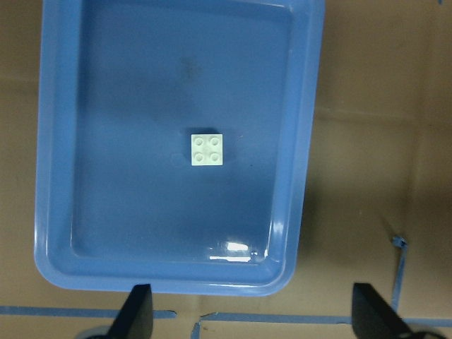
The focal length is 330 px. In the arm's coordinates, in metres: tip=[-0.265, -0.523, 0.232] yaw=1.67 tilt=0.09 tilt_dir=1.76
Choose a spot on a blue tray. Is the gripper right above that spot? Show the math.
Blue tray: at (140, 74)
Spot straight below the gripper: (221, 199)
Error right in the image ≈ -0.090 m
Error up in the image ≈ 0.148 m
Image right, in the arm's axes = (cos(yaw), sin(yaw)) = (cos(1.67), sin(1.67)) = (-0.099, 0.995)
Image up, in the arm's axes = (-sin(yaw), cos(yaw)) = (-0.995, -0.099)
Move = error right × image right + error up × image up = -0.090 × (-0.099, 0.995) + 0.148 × (-0.995, -0.099) = (-0.138, -0.104) m
New position = tip + move = (-0.265, -0.523) + (-0.138, -0.104) = (-0.403, -0.627) m
Distance to move = √((-0.138)² + (-0.104)²) = 0.173 m
Lined up (within 0.02 m)? 0.173 ≥ 0.02, so no
